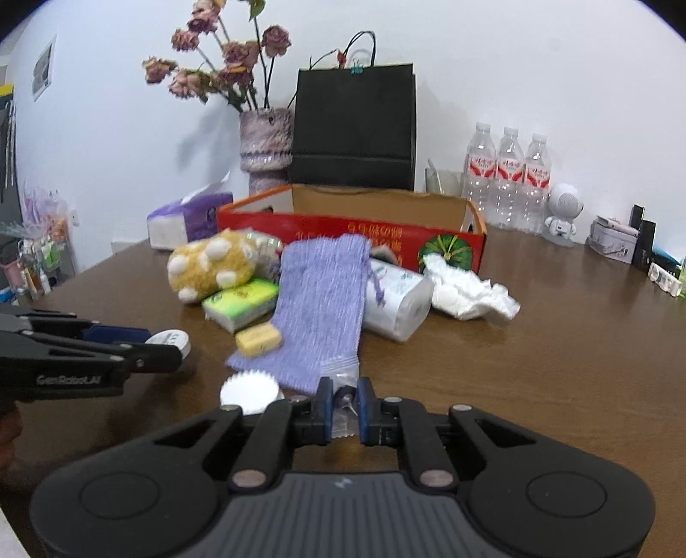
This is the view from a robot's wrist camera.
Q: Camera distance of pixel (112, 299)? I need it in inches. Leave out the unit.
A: 12.8
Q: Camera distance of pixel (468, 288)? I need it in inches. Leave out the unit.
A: 11.1
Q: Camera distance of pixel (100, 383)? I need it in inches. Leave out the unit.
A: 4.0
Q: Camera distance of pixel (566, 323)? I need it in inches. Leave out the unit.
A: 11.4
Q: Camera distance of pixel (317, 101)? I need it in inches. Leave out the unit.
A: 22.1
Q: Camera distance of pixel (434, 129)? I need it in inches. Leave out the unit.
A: 24.2
